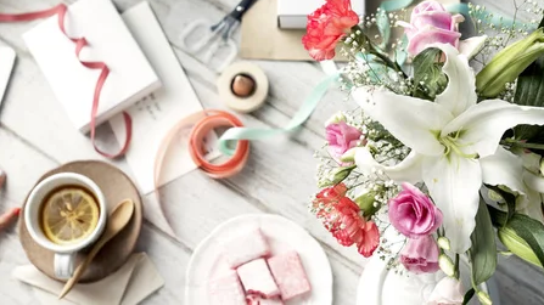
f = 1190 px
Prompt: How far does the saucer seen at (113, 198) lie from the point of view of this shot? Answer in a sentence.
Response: The z-distance from the camera to the saucer seen at (113, 198) is 122 centimetres.

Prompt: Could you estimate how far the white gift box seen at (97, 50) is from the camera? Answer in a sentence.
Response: The z-distance from the camera to the white gift box seen at (97, 50) is 126 centimetres.

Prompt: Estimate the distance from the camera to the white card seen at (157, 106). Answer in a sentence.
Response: Along the camera's viewing axis, the white card seen at (157, 106) is 125 centimetres out.

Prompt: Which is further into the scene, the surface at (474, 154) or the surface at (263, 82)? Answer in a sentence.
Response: Out of the surface at (474, 154) and the surface at (263, 82), the one further from the camera is the surface at (263, 82).

